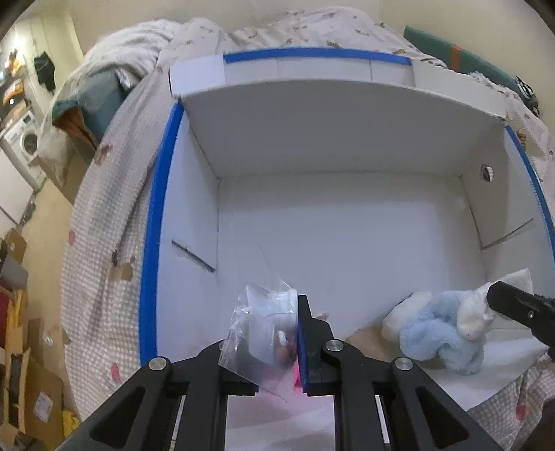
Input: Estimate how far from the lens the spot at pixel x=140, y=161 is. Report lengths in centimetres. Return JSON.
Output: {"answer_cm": 31.6}
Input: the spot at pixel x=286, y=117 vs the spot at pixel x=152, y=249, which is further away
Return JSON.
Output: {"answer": "spot at pixel x=286, y=117"}
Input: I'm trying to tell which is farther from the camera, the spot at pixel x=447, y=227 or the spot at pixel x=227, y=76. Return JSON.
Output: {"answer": "spot at pixel x=227, y=76"}
